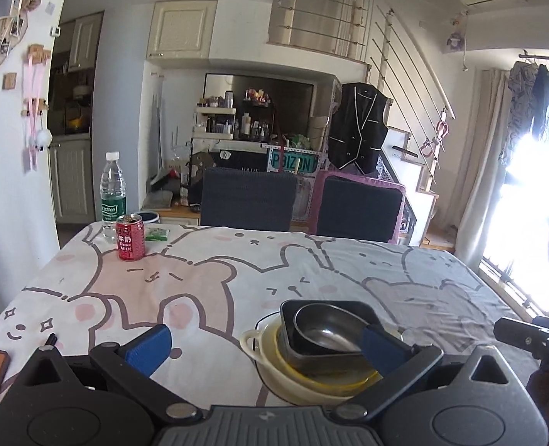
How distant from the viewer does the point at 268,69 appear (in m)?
2.117

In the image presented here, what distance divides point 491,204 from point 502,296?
96.4cm

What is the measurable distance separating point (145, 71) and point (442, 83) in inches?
113.42

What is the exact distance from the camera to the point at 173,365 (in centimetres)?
35.1

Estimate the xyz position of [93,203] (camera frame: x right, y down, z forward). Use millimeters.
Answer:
(-1547, -218, 2143)

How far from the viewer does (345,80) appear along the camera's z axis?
6.592 feet

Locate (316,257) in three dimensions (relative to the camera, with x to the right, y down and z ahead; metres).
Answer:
(0.107, 0.087, 0.730)

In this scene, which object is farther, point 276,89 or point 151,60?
point 276,89

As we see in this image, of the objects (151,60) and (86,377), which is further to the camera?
(151,60)

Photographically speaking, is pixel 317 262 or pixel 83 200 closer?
pixel 317 262

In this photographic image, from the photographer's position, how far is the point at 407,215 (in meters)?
2.530

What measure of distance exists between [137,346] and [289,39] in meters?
2.339

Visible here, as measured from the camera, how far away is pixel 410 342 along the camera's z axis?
45.6 cm

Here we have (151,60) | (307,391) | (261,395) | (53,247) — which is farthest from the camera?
(151,60)

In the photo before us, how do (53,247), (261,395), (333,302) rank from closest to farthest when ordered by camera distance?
1. (261,395)
2. (333,302)
3. (53,247)

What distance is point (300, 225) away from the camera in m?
2.394

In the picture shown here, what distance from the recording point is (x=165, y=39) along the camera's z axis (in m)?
1.736

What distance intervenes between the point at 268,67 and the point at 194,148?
34.60 inches

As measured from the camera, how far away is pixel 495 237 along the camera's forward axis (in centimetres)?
252.6

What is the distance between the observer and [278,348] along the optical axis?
34.0 centimetres

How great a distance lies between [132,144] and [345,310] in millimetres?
2161

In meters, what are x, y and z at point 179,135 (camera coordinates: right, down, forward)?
(-0.871, -0.836, 2.512)

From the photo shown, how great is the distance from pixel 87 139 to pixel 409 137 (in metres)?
2.687
